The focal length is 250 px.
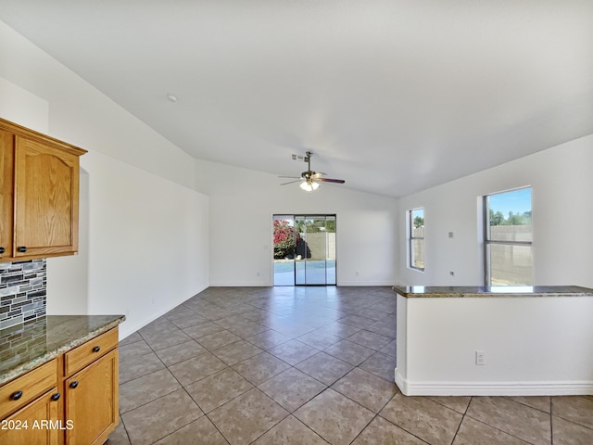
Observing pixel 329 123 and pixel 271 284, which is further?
pixel 271 284

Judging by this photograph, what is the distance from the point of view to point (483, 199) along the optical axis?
13.0 ft

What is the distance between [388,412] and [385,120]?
2.77 meters

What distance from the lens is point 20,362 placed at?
128 centimetres

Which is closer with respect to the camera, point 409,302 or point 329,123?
point 409,302

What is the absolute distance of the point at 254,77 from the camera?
237 cm

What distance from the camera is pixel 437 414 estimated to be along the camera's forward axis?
2.08 m

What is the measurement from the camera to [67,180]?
1.95 metres

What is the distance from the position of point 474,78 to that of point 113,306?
4.73 m

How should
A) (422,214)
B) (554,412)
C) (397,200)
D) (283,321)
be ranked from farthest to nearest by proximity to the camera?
(397,200) > (422,214) > (283,321) > (554,412)

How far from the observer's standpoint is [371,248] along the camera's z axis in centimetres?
694

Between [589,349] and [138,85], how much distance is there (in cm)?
540

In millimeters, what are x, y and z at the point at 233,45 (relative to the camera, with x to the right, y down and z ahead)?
(-496, -1399, 1984)

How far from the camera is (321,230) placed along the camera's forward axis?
23.4 ft

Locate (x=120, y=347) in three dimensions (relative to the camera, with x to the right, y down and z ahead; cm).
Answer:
(-237, 168, 338)

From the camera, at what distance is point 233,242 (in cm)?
694

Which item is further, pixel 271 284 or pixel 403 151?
pixel 271 284

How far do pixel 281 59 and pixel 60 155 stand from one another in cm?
185

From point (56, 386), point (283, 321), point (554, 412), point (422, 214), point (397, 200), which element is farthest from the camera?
point (397, 200)

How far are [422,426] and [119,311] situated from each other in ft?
12.8

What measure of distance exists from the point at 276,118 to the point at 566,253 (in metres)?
3.51

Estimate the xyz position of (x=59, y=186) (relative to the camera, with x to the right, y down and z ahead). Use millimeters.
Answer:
(-1792, -270, 1896)

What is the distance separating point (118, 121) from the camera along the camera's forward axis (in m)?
3.66
